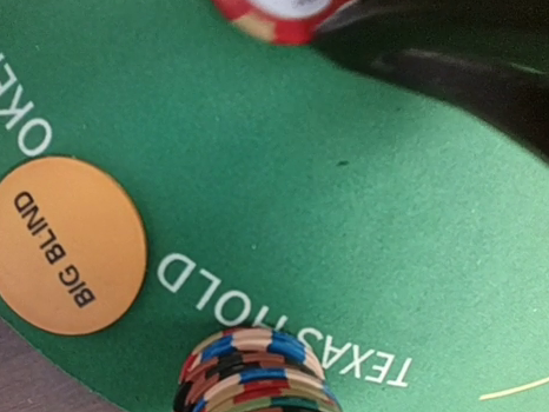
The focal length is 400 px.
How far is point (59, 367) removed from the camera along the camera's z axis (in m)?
0.101

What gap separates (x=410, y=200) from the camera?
0.106m

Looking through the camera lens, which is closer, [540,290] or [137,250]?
[137,250]

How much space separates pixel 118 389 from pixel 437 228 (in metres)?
0.106

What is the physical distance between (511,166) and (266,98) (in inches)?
3.07

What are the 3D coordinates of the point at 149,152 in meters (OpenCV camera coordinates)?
(-0.031, -0.014, 0.096)

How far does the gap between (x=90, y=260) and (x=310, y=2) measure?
0.085 metres

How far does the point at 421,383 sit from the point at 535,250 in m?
0.060

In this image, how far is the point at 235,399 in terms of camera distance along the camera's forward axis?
0.252ft

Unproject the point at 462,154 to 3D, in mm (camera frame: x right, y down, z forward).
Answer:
(54, -16, 106)

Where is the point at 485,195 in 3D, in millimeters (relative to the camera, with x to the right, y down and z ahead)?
(64, -4, 109)

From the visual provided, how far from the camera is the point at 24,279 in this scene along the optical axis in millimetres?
92

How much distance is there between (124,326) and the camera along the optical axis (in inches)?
3.99

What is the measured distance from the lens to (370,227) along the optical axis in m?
0.106

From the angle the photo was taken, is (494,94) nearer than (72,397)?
Yes

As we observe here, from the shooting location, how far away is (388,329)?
0.111 metres

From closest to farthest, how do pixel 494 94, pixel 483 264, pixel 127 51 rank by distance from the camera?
pixel 494 94, pixel 127 51, pixel 483 264

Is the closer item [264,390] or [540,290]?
[264,390]

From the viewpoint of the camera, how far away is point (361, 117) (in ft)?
0.332

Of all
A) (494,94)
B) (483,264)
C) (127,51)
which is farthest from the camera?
(483,264)

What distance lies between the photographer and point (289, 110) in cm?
9.9

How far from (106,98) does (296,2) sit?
0.052 metres

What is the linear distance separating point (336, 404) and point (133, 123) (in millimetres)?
84
